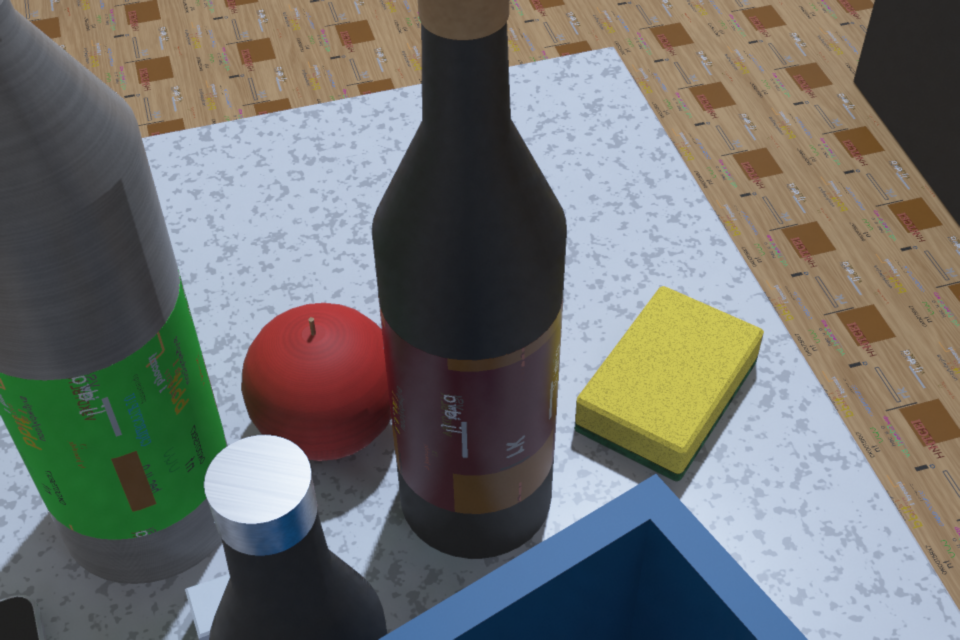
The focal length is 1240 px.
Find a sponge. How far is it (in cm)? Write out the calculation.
Location: (668, 382)
Edges: (616, 346), (722, 415)
Size in pixels = sqrt((722 - 616)^2 + (415 - 346)^2) = 126 px
Real size ≈ 6.5 cm
Depth = focal length * real size / size in pixels = 1240 * 6.5 / 126 = 64.0 cm
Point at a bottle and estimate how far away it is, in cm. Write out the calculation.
Location: (471, 298)
Edges: (377, 279), (563, 279)
Size in pixels = 563 - 377 = 186 px
Real size ≈ 7.2 cm
Depth = focal length * real size / size in pixels = 1240 * 7.2 / 186 = 48.0 cm
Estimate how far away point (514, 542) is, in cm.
59.6
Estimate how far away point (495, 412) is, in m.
0.513
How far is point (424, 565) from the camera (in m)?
0.596
